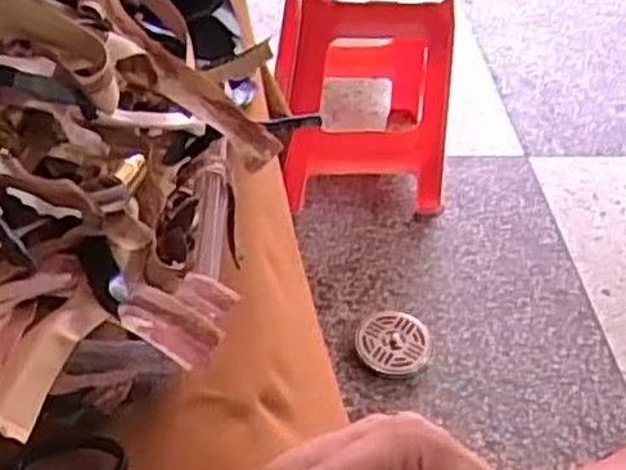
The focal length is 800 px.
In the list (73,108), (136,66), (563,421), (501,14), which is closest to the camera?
(73,108)

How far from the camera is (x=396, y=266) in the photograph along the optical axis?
5.131 ft

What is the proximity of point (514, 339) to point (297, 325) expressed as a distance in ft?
3.096

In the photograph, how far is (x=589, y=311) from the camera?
1.526m

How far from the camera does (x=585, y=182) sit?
179.9cm

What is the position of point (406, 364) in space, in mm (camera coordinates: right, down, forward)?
(160, 220, 1374)

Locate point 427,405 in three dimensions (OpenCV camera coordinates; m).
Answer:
(0.193, 0.287, 1.363)

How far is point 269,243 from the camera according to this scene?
627 mm

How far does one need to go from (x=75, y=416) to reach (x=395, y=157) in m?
1.230

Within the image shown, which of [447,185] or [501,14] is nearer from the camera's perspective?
[447,185]

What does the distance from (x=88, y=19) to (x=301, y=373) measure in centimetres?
27.6

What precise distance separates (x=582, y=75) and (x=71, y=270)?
1.931 metres

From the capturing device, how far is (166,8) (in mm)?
541

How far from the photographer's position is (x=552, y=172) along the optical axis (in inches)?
71.49

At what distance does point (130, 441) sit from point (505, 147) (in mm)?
1563

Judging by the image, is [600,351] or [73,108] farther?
[600,351]

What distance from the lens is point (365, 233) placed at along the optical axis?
1.628 m

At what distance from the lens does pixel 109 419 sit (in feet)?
1.550

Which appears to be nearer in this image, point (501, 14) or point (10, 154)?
point (10, 154)

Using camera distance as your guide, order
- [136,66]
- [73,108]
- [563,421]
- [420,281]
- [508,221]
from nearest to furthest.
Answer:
[73,108] < [136,66] < [563,421] < [420,281] < [508,221]

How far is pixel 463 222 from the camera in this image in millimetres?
1681

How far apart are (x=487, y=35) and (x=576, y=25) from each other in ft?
0.955

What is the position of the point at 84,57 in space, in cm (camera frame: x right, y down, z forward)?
(-12.7, -9.9, 44.0)
